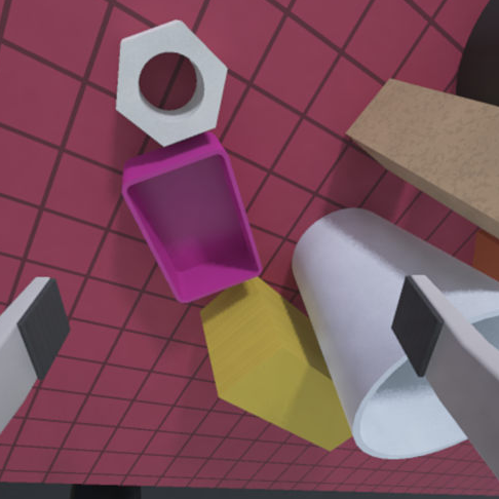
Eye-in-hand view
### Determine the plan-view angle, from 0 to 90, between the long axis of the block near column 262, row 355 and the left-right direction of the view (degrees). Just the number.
50

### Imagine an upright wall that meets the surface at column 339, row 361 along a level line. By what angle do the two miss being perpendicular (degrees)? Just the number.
83

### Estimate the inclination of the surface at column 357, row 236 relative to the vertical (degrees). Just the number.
8

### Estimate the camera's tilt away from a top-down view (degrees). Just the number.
37

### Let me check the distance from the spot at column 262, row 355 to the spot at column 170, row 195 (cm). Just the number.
8.9

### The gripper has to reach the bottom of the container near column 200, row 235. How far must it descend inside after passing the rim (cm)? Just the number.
2.4

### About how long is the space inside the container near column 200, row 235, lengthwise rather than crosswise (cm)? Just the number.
6.7

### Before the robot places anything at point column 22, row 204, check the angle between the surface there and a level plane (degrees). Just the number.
0

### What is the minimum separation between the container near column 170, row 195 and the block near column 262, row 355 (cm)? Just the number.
1.5

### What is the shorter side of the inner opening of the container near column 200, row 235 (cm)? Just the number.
4.2

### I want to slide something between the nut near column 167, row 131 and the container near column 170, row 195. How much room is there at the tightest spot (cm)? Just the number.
0.6

